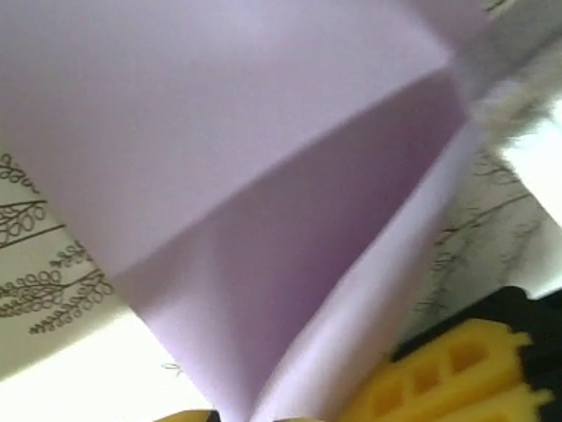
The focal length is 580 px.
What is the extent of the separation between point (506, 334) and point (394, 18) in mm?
74

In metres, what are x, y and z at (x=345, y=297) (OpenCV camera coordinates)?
(0.016, 0.021, 0.141)

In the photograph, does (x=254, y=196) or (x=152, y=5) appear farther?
(x=254, y=196)

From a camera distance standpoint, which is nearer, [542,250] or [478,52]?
[478,52]

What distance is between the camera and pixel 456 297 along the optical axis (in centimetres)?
16.7

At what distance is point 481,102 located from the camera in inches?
3.50

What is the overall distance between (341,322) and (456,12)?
7.8 cm

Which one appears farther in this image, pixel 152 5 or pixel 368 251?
pixel 368 251

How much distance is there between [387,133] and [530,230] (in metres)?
0.072

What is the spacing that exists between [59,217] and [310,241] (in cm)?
5.5

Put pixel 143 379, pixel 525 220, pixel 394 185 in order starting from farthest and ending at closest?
1. pixel 525 220
2. pixel 394 185
3. pixel 143 379

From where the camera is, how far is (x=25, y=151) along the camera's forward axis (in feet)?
0.298

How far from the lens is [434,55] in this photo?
13.5 centimetres

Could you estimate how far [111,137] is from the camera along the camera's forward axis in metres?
0.098

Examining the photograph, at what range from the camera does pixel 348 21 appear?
0.119 meters

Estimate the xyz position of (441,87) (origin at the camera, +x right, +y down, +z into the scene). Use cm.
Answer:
(3.8, -2.9, 13.9)

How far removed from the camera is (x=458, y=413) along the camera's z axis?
12.3cm

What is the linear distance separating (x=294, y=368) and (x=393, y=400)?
0.028 m

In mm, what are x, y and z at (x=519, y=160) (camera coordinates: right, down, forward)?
(35, -7, 86)

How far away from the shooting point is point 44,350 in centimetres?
10.2

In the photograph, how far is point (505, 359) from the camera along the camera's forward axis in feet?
0.411

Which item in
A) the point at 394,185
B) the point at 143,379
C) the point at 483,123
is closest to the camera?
the point at 483,123
